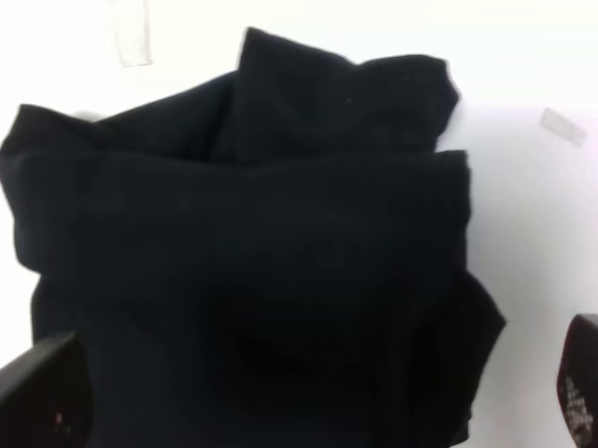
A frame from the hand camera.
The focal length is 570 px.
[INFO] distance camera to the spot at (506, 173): 31.8 cm
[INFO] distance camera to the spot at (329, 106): 28.9 cm
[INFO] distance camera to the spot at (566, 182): 32.9 cm
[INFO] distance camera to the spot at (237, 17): 27.9 cm
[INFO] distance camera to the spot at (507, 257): 32.3 cm
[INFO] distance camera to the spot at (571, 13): 32.1 cm
